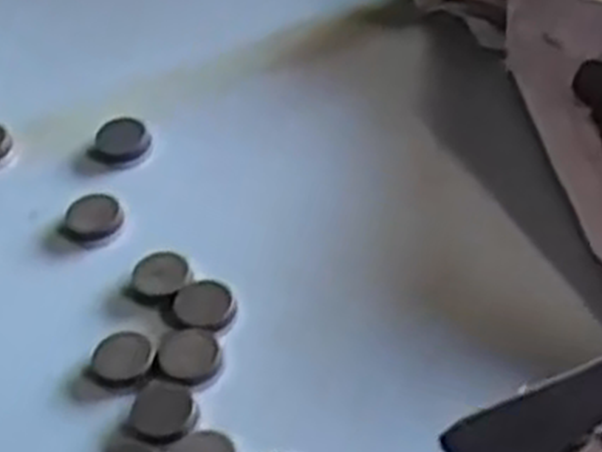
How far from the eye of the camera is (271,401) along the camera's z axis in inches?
21.86

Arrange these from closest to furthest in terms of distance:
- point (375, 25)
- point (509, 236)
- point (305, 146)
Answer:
1. point (509, 236)
2. point (305, 146)
3. point (375, 25)

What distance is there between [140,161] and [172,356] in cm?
16.6

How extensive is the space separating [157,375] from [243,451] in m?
0.073

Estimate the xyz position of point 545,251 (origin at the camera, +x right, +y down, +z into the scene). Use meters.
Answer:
(0.138, 0.014, 0.607)

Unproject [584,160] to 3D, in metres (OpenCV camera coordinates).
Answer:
(0.171, -0.040, 0.652)

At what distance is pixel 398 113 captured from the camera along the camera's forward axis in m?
0.688

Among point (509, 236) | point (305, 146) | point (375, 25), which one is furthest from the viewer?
point (375, 25)

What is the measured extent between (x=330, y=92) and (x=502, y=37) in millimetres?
131

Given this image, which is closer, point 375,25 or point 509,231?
point 509,231

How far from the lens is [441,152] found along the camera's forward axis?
0.663m

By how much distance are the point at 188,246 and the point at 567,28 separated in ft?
0.942

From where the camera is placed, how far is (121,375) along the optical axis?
1.907ft

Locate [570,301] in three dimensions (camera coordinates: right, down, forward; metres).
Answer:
(0.144, 0.040, 0.574)

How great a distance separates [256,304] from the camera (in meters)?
0.609

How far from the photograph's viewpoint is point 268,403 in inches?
21.85

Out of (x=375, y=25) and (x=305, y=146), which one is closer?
(x=305, y=146)

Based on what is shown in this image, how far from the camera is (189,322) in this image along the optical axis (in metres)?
0.600

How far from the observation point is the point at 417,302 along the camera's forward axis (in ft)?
1.955

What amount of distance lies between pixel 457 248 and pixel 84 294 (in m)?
0.216

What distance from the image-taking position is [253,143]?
0.688 m

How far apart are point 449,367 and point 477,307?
0.147ft
